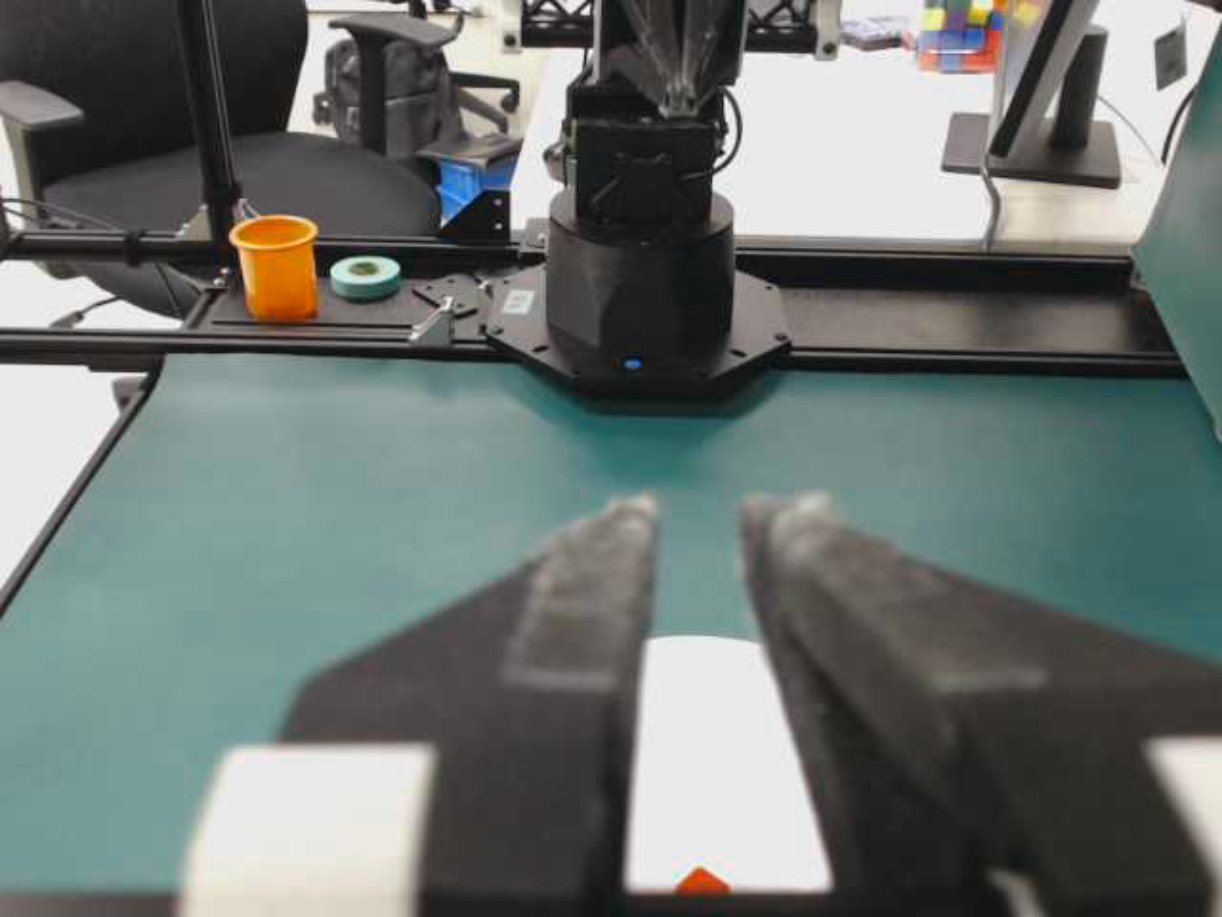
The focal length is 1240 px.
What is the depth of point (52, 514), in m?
0.635
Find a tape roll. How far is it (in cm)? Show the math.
Position in the image: (363, 277)
Edge pixels: (329, 279), (400, 279)
Size in pixels = 400 - 329 = 71 px
Real size ≈ 4.7 cm
Distance from the camera = focal length * real size / size in pixels = 1240 * 4.7 / 71 = 82.1 cm
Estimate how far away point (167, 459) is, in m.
0.690
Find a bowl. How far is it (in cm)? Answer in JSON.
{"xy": [724, 763], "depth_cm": 49.3}
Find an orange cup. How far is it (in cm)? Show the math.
Position in the image: (275, 266)
Edge pixels: (242, 270), (316, 268)
Size in pixels = sqrt((316 - 242)^2 + (270 - 268)^2) = 74 px
Real size ≈ 4.7 cm
Distance from the camera = focal length * real size / size in pixels = 1240 * 4.7 / 74 = 78.8 cm
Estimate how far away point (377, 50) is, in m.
1.856
